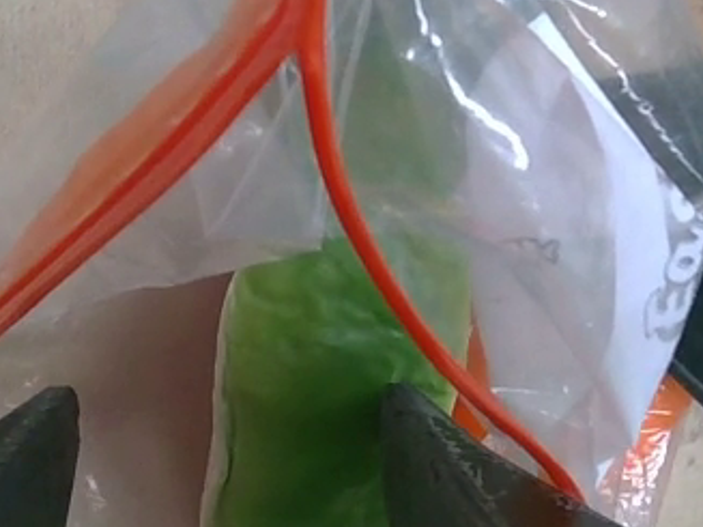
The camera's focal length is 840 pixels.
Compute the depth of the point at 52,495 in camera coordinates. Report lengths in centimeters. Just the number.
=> 12
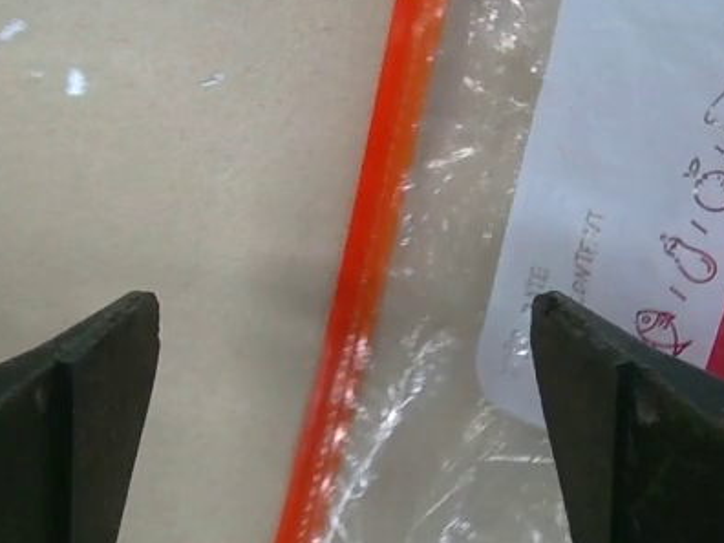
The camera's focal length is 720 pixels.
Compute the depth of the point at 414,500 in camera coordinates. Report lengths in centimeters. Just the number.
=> 21
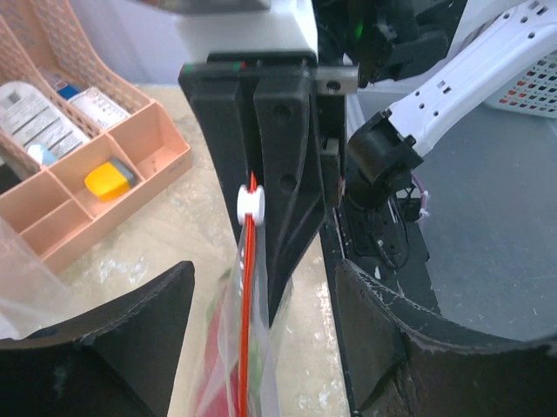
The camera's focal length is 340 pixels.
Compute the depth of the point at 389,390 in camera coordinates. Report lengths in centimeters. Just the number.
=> 8
